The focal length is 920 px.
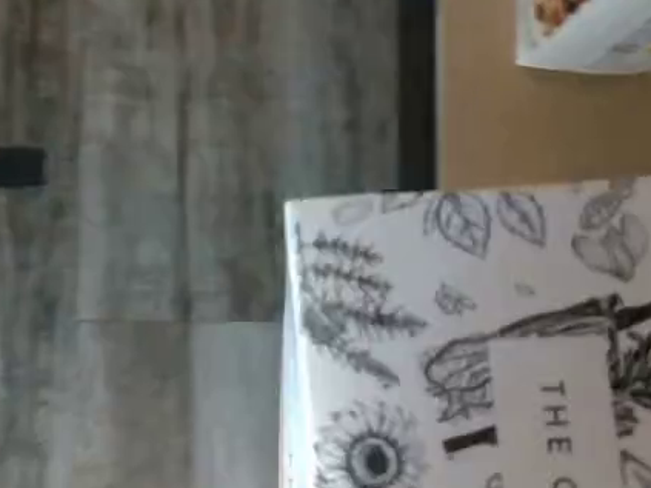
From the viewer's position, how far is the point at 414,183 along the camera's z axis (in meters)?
0.445

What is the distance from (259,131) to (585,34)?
0.163 metres

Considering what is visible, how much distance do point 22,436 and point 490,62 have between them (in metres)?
0.258

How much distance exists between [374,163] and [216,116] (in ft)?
0.261

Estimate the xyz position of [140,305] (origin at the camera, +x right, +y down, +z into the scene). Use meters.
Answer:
(-0.085, 0.028, 0.423)

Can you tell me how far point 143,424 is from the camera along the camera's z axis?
0.416 metres

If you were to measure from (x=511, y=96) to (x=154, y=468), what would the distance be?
0.733ft

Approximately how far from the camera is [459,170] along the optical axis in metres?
0.376

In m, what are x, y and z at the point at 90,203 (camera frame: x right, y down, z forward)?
(-0.109, -0.019, 0.426)

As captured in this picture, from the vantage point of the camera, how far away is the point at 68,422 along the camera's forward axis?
41.2 cm

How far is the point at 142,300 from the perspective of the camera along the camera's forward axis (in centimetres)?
42.3

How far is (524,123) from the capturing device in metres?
0.381

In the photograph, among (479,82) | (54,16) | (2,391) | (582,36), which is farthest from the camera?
(54,16)

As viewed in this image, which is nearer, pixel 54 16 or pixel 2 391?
pixel 2 391

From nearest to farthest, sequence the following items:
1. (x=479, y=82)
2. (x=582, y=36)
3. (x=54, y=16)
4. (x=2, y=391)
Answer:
(x=582, y=36) → (x=479, y=82) → (x=2, y=391) → (x=54, y=16)

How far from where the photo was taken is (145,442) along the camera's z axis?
0.415 metres

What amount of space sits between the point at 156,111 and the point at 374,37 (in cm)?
11.3

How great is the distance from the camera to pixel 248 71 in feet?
1.461

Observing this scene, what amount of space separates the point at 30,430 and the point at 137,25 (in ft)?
0.637

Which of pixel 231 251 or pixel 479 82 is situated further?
pixel 231 251

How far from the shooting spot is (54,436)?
41.0 centimetres

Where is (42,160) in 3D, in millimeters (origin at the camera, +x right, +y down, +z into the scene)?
(-131, -39, 426)

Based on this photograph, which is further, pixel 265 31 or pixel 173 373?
pixel 265 31
